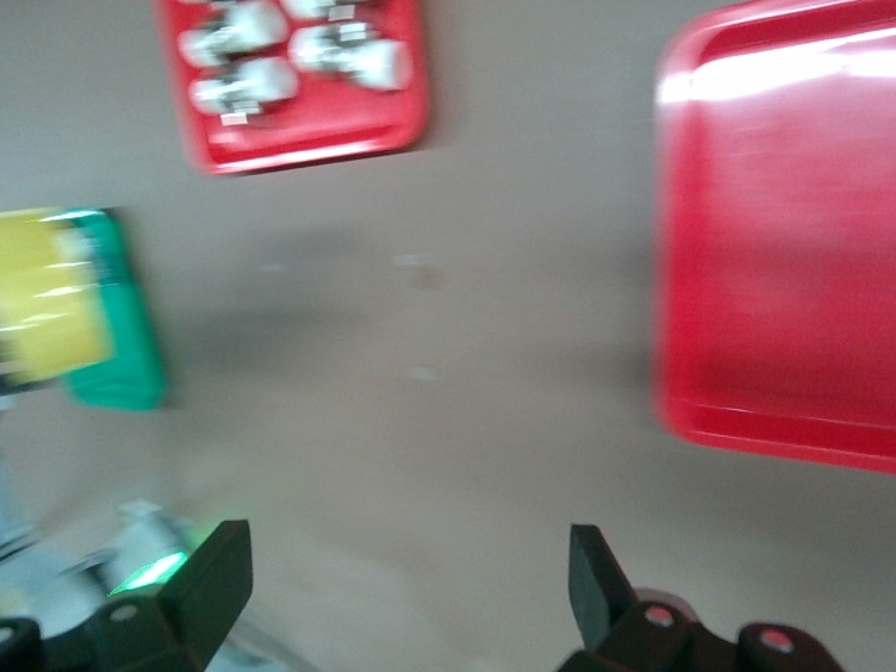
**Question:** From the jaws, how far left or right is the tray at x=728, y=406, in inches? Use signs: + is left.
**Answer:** -10.0

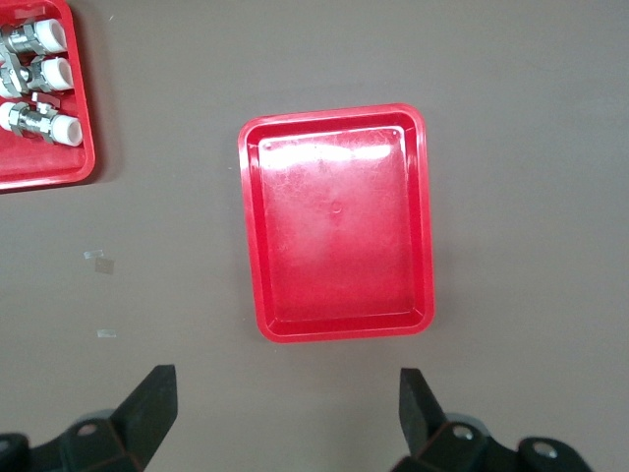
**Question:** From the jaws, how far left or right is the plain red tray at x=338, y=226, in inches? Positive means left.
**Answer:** -1.9

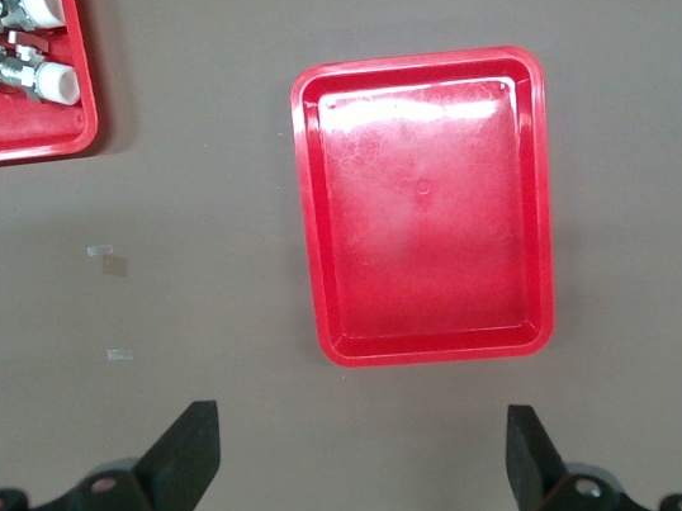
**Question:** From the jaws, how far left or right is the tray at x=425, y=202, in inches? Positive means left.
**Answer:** -1.7

